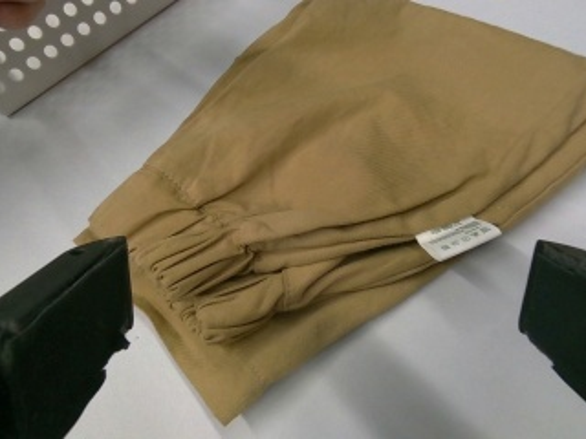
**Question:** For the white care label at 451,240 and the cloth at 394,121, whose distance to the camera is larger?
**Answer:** the cloth

